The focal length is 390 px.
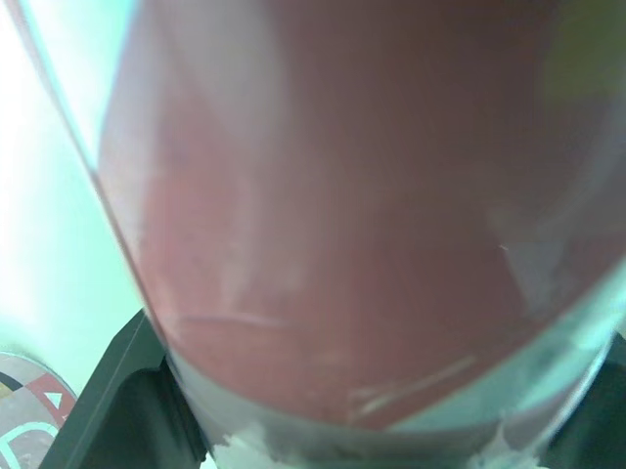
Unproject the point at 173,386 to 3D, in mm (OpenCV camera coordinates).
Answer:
(-25, 27, 67)

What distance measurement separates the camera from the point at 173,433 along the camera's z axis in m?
0.066

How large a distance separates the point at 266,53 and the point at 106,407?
0.302 feet

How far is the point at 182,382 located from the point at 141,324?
1.3 cm

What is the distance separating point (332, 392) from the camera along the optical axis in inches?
2.63

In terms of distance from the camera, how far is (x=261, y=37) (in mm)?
105

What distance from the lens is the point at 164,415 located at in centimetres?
6.5

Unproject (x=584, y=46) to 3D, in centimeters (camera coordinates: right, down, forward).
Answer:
(6.8, -4.8, 9.6)

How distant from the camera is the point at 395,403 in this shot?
65 mm

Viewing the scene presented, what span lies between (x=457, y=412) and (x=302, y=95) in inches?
3.28

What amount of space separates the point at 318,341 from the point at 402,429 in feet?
0.076

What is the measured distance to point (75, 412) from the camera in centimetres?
6.0

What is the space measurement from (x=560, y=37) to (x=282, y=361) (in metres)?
0.102

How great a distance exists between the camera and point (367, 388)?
67 mm

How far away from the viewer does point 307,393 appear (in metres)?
0.067

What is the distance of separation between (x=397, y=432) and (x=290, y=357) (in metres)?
0.023

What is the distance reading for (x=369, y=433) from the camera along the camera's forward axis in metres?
0.062

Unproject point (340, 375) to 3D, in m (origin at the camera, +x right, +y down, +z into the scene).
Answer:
(0.005, 0.026, 0.070)

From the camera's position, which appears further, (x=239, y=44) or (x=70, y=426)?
(x=239, y=44)
